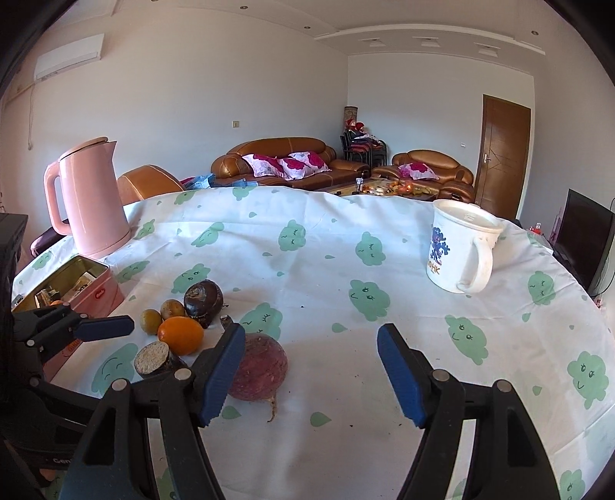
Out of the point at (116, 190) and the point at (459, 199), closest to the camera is the point at (116, 190).
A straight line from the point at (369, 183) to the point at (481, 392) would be two hundred twenty-nine centimetres long.
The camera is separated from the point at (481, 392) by six centimetres.
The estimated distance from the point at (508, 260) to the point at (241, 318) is thirty-seven centimetres.
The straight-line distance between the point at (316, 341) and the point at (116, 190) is forty-seven centimetres.
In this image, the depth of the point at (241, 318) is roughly twenty-two centimetres.
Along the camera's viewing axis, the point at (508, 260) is twenty-six centimetres out.
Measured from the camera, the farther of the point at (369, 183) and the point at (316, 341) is the point at (369, 183).
